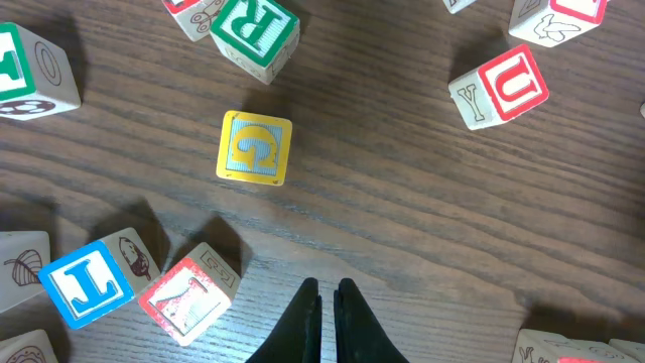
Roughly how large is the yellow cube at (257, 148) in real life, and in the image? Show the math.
Real span ≈ 3.0 cm
Opposite edges: (219, 143), (288, 153)
Span in pixels = √((288 - 219)² + (153 - 143)²) = 70 px
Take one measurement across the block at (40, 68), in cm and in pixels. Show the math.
Real span ≈ 3.6 cm
Opposite edges: (40, 37), (40, 116)
Span in pixels = 116 - 37 = 79 px
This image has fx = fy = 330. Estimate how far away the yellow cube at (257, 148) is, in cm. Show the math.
Distance from the camera = focal length × real span / span in pixels = 330 × 3.0 / 70 = 14.1 cm
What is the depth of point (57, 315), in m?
0.166
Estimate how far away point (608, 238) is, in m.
0.201
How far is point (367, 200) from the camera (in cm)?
18.2
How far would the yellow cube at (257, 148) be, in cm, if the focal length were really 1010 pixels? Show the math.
Distance from the camera = focal length × real span / span in pixels = 1010 × 3.0 / 70 = 43.3 cm
